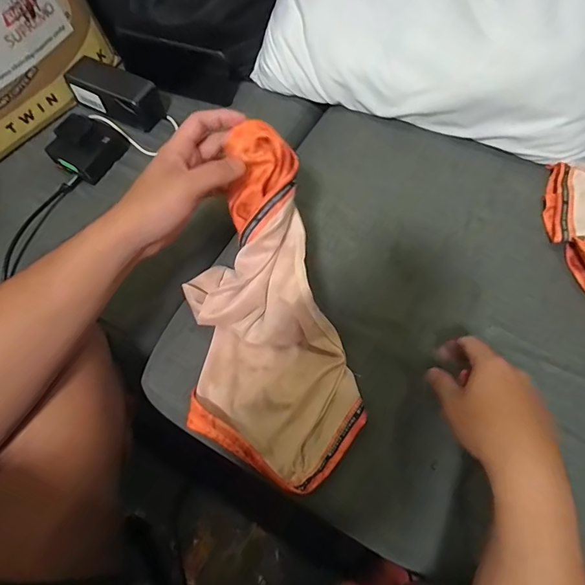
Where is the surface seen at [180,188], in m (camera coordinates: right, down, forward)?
(-0.093, -0.087, 0.328)

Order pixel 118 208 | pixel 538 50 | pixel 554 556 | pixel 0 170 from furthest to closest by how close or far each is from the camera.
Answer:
pixel 0 170
pixel 538 50
pixel 118 208
pixel 554 556

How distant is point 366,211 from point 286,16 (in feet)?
0.970

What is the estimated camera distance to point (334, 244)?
1.622ft

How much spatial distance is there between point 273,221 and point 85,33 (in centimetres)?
45.5

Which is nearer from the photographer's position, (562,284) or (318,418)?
(318,418)

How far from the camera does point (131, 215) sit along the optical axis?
1.079 feet

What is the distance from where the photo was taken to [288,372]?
16.74 inches

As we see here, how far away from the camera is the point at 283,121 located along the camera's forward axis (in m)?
0.602

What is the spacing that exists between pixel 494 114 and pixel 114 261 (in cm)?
50.1

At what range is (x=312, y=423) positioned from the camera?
0.397 m

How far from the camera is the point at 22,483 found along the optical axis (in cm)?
32.8

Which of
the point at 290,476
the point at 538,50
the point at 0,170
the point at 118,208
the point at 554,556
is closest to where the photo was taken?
the point at 554,556

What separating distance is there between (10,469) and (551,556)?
0.403 m

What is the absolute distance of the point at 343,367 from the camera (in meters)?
0.424

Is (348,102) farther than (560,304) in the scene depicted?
Yes

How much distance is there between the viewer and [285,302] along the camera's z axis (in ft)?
1.272

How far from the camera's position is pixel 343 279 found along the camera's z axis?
0.475 meters

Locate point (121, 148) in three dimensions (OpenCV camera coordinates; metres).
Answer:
(-0.237, -0.200, 0.549)

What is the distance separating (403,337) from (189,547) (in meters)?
0.562

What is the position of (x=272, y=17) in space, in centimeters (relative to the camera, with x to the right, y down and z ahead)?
(-2.9, -39.4, 56.6)

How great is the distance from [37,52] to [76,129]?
120mm

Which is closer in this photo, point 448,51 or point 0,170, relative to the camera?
point 448,51
